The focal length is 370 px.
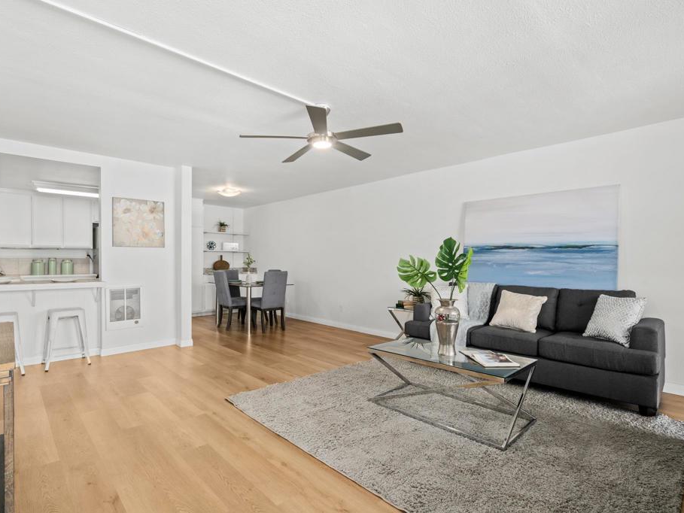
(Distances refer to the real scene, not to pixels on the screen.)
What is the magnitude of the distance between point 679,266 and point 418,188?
2981 mm

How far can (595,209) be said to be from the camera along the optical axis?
3781mm

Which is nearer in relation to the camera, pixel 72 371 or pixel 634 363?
pixel 634 363

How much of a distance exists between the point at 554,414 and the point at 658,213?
2173 mm

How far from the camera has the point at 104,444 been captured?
234 centimetres

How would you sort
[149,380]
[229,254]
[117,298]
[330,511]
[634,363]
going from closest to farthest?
1. [330,511]
2. [634,363]
3. [149,380]
4. [117,298]
5. [229,254]

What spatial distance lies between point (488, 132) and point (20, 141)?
193 inches

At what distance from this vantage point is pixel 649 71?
8.26 ft

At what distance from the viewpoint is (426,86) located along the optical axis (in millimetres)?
2717

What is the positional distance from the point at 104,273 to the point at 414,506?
4.46 metres

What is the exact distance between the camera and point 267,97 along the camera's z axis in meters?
2.85

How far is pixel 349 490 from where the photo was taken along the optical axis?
1922 mm

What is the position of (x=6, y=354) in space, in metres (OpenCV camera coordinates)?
(-1.28, 0.37, 1.39)

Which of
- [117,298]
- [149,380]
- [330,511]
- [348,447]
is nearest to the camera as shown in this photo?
[330,511]

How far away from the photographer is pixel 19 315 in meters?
4.03

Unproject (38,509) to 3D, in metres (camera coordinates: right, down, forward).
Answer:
(-1.43, 1.19, 1.72)

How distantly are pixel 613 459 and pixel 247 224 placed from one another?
7779 millimetres

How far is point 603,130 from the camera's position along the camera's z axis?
3634mm

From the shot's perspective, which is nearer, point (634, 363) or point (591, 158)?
point (634, 363)

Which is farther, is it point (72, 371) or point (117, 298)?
point (117, 298)

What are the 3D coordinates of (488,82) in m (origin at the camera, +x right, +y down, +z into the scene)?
(1.05, -1.25, 2.66)

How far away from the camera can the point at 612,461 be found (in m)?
2.16

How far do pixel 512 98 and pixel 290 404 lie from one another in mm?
3010
